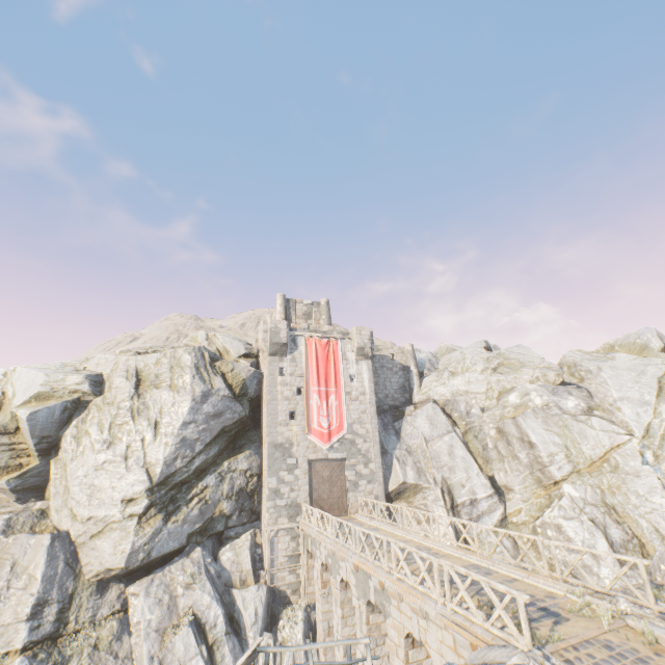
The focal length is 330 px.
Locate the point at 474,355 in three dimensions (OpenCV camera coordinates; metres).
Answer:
(14.72, 2.43, 34.50)

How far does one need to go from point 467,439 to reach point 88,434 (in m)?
28.7

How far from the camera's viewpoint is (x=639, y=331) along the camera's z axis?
27.1 meters

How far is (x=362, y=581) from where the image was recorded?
14414 mm

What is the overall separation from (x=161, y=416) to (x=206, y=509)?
6.81 metres

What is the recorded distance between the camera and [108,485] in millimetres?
20188

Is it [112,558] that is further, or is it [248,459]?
[248,459]

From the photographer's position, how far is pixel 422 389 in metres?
32.7

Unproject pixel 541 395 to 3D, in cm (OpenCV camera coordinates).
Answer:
(1705, 512, 2708)

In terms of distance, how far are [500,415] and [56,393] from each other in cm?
3428

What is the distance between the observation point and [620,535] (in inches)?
773

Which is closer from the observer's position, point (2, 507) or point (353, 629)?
point (353, 629)

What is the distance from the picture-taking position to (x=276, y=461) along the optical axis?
23.7 m

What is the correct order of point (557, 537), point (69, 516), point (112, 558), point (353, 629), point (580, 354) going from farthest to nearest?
point (580, 354)
point (557, 537)
point (69, 516)
point (112, 558)
point (353, 629)

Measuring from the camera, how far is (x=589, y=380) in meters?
26.6

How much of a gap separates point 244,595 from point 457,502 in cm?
1590

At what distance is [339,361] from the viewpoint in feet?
92.1

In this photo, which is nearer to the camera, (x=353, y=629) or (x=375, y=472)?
(x=353, y=629)

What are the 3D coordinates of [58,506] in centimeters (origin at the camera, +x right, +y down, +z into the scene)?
(-1684, 1071, 2045)

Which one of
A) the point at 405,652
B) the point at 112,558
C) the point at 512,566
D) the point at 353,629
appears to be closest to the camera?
the point at 405,652

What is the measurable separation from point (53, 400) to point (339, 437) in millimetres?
20422

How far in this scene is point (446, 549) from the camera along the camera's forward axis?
585 inches

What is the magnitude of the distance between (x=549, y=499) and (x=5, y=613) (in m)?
31.4
